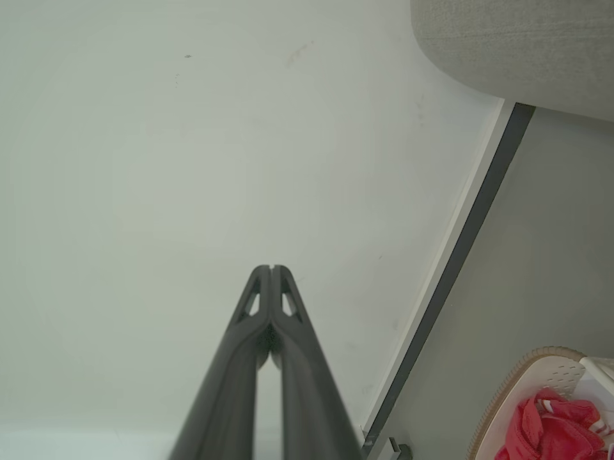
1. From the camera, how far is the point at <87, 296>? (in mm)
626 mm
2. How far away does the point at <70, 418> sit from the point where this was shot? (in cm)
79.3 cm
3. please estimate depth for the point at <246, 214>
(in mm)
601 mm
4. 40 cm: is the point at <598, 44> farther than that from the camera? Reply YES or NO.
NO
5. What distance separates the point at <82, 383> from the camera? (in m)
0.739 m
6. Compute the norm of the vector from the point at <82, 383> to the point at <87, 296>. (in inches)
12.3 in
